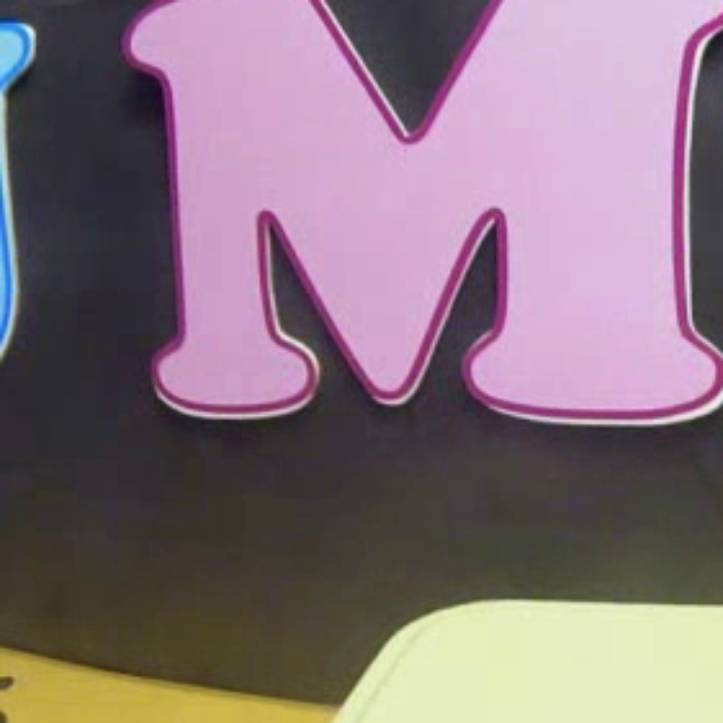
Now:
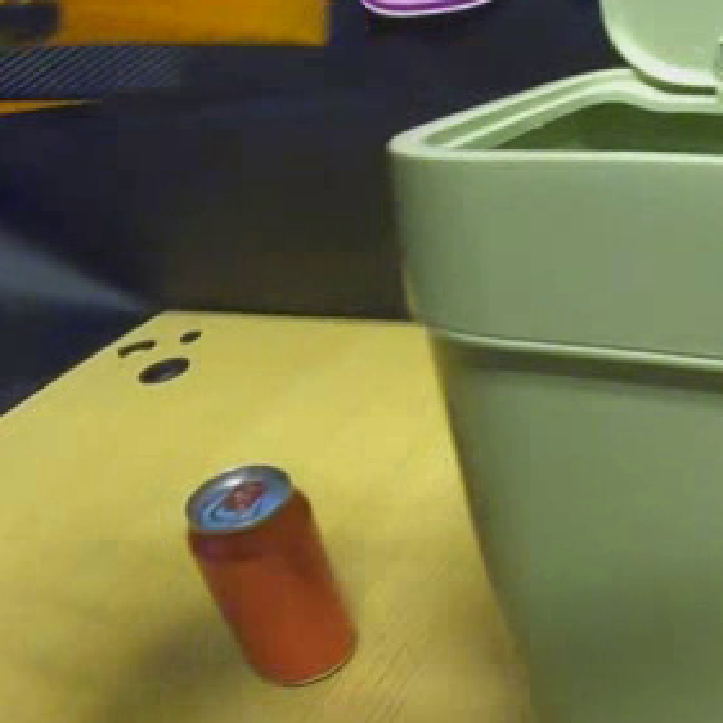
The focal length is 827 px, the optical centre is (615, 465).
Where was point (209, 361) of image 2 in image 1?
[27, 718]
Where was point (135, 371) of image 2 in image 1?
out of view
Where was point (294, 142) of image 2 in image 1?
[92, 513]
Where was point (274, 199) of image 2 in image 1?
[75, 566]
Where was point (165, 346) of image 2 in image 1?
out of view
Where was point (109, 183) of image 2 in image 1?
out of view
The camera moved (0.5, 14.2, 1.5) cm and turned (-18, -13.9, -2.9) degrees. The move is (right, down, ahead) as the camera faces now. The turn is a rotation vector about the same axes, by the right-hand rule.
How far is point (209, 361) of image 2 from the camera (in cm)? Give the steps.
In image 1: (27, 718)
Lens distortion: too large to triangulate
Depth ~ 73.4 cm
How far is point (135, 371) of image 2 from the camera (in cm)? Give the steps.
In image 1: out of view, so can't triangulate
Depth ~ 73.4 cm
